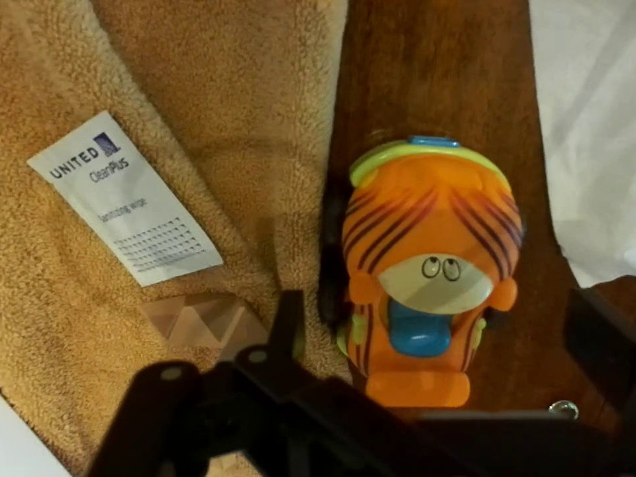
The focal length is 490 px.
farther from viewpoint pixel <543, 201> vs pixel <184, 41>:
Pixel <543, 201>
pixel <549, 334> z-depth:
275 millimeters
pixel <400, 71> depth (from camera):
218 millimeters
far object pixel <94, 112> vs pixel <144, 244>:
Pixel <144, 244>
